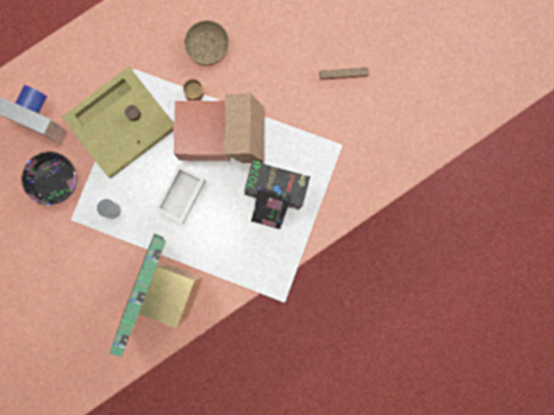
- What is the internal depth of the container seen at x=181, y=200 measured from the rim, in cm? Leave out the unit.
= 3
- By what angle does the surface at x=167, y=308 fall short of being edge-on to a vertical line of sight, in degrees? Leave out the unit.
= 90
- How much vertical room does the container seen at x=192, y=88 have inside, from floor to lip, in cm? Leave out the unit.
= 2
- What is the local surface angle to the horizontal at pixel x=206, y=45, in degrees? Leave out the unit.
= 0
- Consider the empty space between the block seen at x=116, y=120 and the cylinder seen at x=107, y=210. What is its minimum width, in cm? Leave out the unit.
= 4
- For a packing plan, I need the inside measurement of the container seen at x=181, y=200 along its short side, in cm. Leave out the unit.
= 4
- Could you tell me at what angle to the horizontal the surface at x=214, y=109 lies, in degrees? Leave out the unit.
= 0
